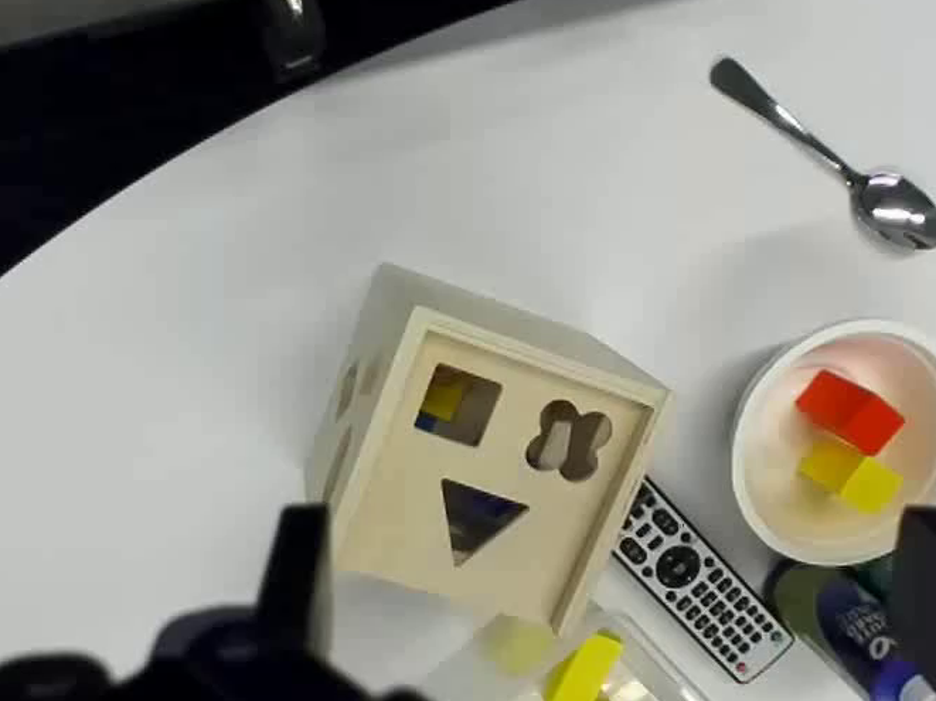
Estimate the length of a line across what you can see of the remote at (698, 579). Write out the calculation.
Actual size ≈ 4.9 cm
Edge pixels: (667, 610), (721, 558)
Size in the image = sqrt((721 - 667)^2 + (610 - 558)^2) = 75 px
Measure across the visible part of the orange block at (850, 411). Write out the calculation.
Actual size ≈ 6.0 cm
Edge pixels: (807, 386), (891, 436)
Size in the image = sqrt((891 - 807)^2 + (436 - 386)^2) = 98 px
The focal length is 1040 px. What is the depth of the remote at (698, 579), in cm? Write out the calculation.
Distance from the camera = focal length * actual size / size in the image = 1040 * 4.9 / 75 = 67.9 cm
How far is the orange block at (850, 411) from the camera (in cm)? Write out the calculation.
Distance from the camera = focal length * actual size / size in the image = 1040 * 6.0 / 98 = 63.7 cm
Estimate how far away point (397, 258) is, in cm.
60.8
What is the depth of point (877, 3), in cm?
60.4
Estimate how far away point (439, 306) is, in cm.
51.7
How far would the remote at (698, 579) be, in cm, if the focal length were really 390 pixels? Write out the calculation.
Distance from the camera = focal length * actual size / size in the image = 390 * 4.9 / 75 = 25.5 cm
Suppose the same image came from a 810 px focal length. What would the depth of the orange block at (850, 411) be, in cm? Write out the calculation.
Distance from the camera = focal length * actual size / size in the image = 810 * 6.0 / 98 = 49.6 cm
